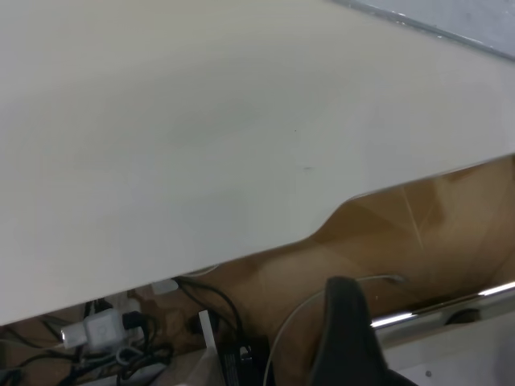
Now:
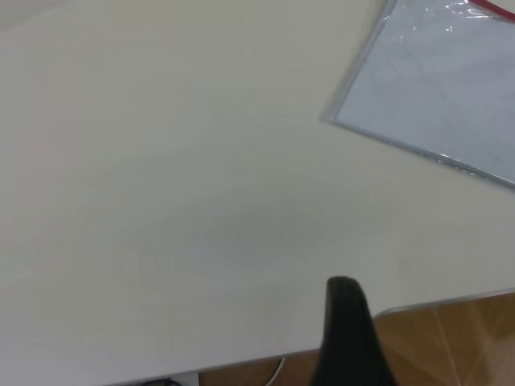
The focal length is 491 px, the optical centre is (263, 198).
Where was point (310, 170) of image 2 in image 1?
[259, 48]
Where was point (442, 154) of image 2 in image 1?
[405, 16]
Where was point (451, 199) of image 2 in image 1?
[417, 69]
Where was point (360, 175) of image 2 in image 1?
[316, 50]
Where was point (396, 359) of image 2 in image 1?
[357, 210]
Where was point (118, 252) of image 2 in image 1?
[54, 167]
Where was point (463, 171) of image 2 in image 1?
[430, 34]
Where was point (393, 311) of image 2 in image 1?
[358, 197]
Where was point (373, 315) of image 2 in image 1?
[339, 204]
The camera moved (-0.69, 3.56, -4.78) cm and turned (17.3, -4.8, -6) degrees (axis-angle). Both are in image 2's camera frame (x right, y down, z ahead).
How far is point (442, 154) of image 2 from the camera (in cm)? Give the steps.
Match in image 1: (405, 16)
Lens distortion: small
With the camera's turn undone = (405, 16) rotated by (-17.3, 4.8, 6) degrees = (452, 186)
Disparity in y = 186 − 154 = 32 px
Pixels from centre = 186 − 198 = -12 px
Depth = (focal length × move down − pixels from centre × move ahead) ÷ disparity = (491 × 3.56 − (-12) × (-4.78)) ÷ 32 = (1747.96 − 57.36) ÷ 32 = 1690.6 ÷ 32 = 52.8 cm
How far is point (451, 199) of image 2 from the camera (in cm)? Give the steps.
Match in image 1: (417, 69)
Lens distortion: small
With the camera's turn undone = (417, 69) rotated by (-17.3, 4.8, 6) degrees = (464, 237)
Disparity in y = 237 − 199 = 38 px
Pixels from centre = 237 − 198 = 39 px
Depth = (focal length × move down − pixels from centre × move ahead) ÷ disparity = (491 × 3.56 − 39 × (-4.78)) ÷ 38 = (1747.96 − (-186.42)) ÷ 38 = 1934.38 ÷ 38 = 50.9 cm
